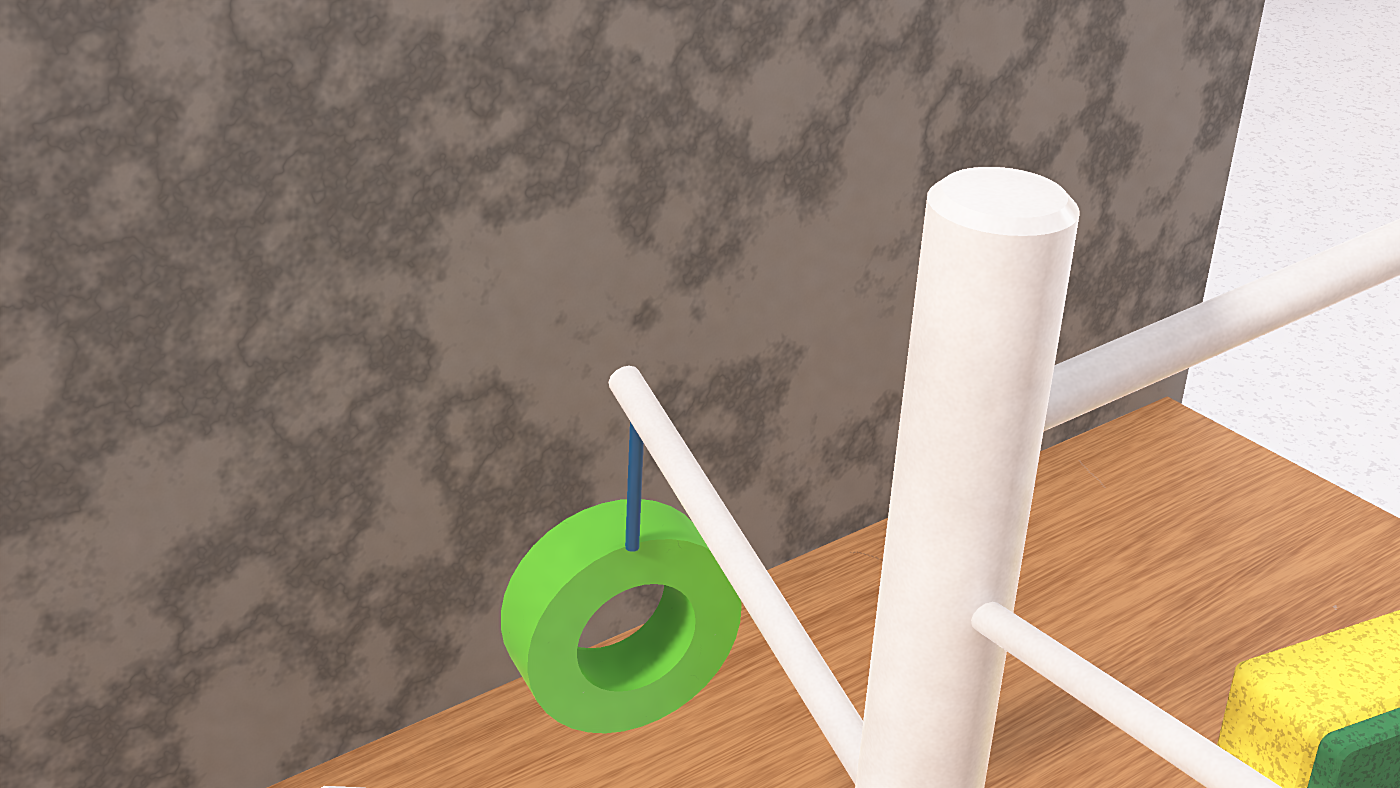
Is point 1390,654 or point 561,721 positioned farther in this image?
point 561,721

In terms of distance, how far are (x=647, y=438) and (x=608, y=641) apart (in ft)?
0.77

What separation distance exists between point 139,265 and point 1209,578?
41.1 centimetres

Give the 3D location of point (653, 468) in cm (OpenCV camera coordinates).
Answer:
(-1.5, 2.5, 62.0)

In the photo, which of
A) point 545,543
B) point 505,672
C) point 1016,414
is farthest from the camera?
point 505,672

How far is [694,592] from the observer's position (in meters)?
0.47

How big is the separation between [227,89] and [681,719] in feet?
0.84

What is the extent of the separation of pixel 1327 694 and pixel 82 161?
30.2 cm

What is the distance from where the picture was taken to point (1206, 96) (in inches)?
28.92

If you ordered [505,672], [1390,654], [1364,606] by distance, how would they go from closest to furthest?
1. [1390,654]
2. [505,672]
3. [1364,606]

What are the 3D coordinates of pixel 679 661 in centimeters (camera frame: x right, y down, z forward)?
(-0.5, 6.8, 47.4)

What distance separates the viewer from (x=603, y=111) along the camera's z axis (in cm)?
54.1

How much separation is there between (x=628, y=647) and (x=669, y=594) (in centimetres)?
1.8

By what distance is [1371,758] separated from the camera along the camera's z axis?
0.35 meters

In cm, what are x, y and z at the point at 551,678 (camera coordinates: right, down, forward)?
(-3.6, 7.0, 45.8)

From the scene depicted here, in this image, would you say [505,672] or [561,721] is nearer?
[561,721]

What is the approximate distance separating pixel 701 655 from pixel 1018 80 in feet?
0.90

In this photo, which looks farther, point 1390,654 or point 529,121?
point 529,121

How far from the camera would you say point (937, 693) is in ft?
1.04

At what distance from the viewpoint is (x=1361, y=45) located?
3372 millimetres

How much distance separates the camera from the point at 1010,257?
0.28 m

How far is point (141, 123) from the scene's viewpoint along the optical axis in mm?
451

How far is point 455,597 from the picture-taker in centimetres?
58.6
